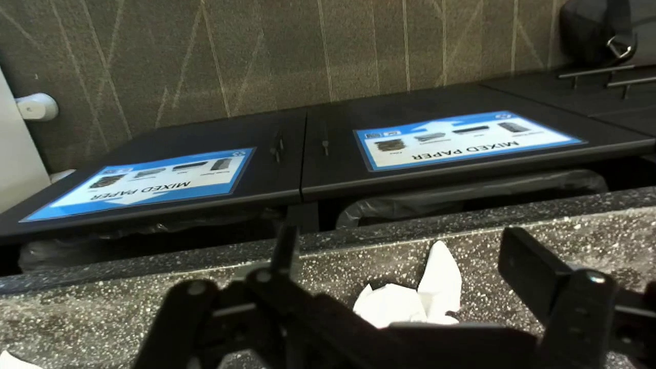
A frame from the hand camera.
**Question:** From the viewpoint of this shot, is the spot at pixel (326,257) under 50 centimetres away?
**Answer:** Yes

